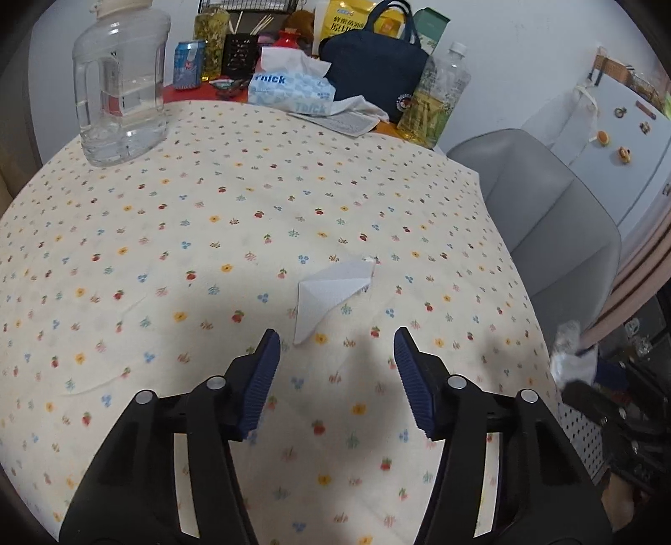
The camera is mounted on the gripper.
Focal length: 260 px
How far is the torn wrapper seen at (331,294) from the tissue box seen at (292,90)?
Approx. 33 centimeters

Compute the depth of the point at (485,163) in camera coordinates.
Approx. 45 centimeters

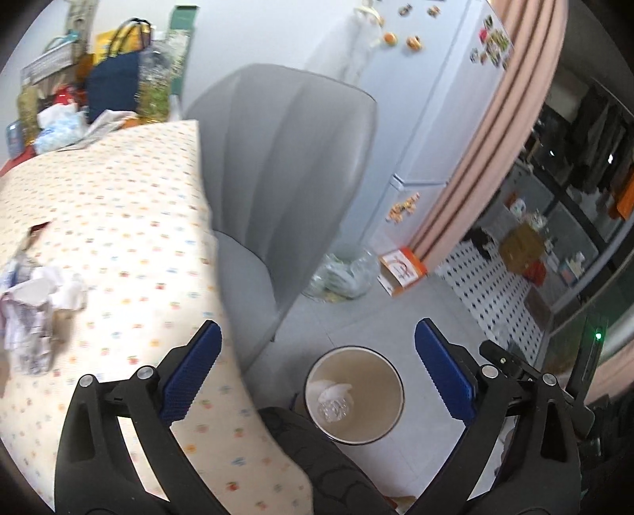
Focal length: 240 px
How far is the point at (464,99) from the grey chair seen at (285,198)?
Approx. 80 centimeters

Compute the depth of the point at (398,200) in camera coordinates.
Approx. 94 centimeters

